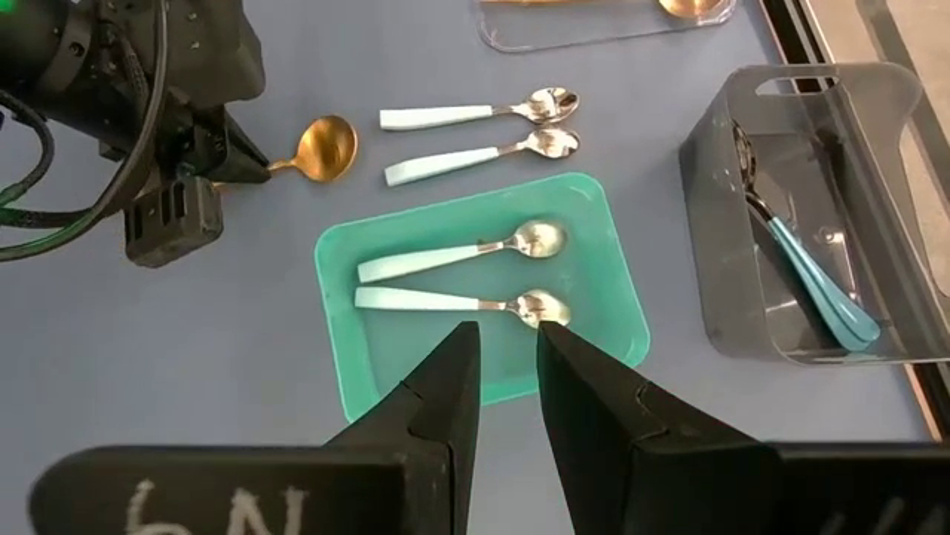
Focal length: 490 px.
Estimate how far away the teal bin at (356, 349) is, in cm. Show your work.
Actual size ≈ 14.1 cm
Edge pixels: (457, 200), (503, 402)
Size in the image = sqrt((503 - 457)^2 + (402 - 200)^2) = 207 px
Depth = focal length * actual size / size in the image = 490 * 14.1 / 207 = 33.4 cm
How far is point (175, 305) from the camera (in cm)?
34.6
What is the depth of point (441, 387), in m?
0.073
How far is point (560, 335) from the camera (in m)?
0.096
